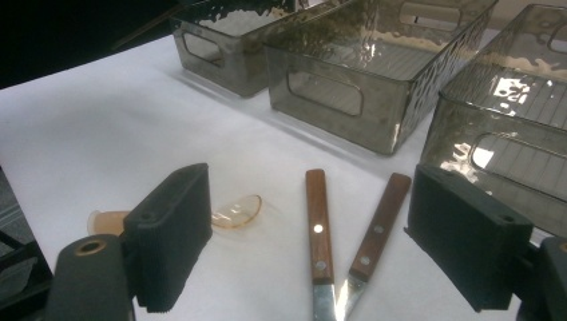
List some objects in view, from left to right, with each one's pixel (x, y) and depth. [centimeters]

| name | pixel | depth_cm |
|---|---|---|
| gray transparent plastic bin | [219, 42] | 32.8 |
| clear amber plastic spoon | [238, 213] | 23.1 |
| wooden handled knife | [321, 269] | 18.1 |
| gray transparent plastic bin | [361, 72] | 23.0 |
| wooden handled knife | [361, 269] | 18.0 |
| gray transparent plastic bin | [500, 123] | 17.9 |

